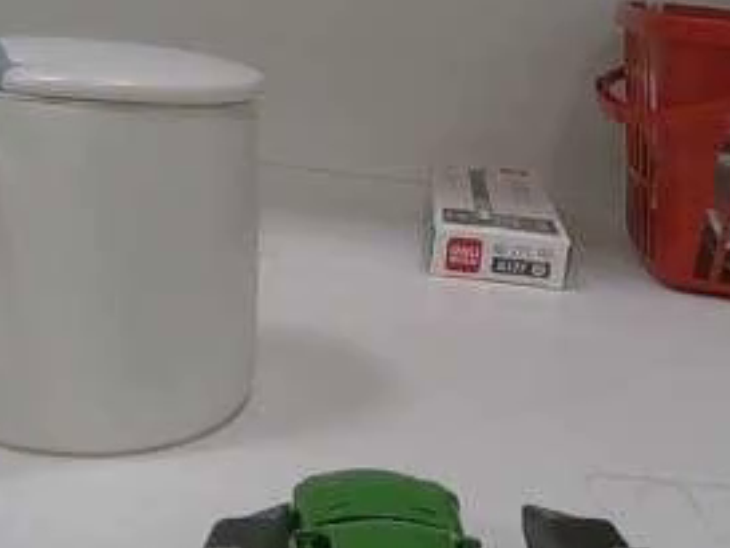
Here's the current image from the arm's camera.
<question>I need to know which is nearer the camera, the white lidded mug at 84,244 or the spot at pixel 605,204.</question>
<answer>The white lidded mug at 84,244 sits closer.</answer>
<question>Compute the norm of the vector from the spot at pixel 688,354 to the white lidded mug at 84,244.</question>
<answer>Estimated: 23.0 centimeters.</answer>
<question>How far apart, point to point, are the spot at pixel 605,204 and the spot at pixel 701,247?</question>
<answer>It comes to 15.6 centimeters.</answer>
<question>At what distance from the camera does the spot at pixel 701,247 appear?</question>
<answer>About 44.4 centimeters from the camera.</answer>
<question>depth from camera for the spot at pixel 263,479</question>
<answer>The depth is 26.0 centimeters.</answer>
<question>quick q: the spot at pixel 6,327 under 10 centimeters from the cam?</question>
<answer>No.</answer>
